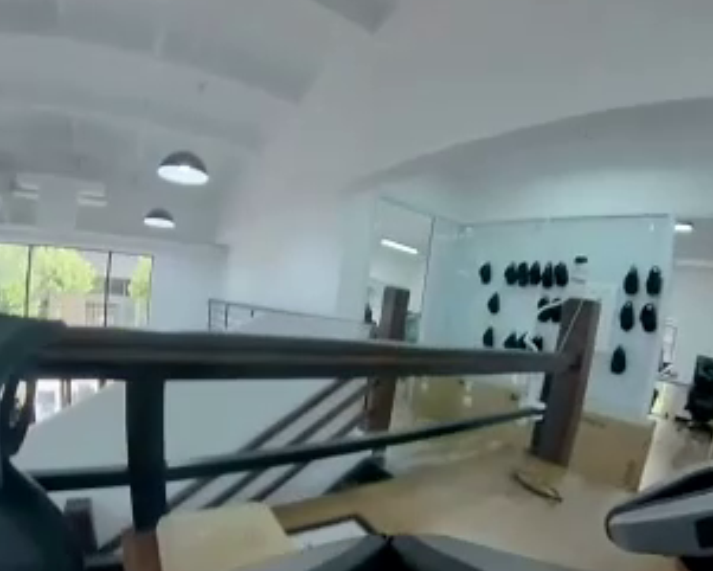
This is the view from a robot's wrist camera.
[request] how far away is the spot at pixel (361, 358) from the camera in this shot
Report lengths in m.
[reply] 0.71 metres
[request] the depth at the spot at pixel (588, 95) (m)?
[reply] 1.51 metres
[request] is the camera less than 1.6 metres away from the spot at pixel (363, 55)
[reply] nope
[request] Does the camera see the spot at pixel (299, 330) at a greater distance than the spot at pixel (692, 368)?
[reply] nope
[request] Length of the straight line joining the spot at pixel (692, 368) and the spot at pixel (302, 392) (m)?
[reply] 5.57 metres
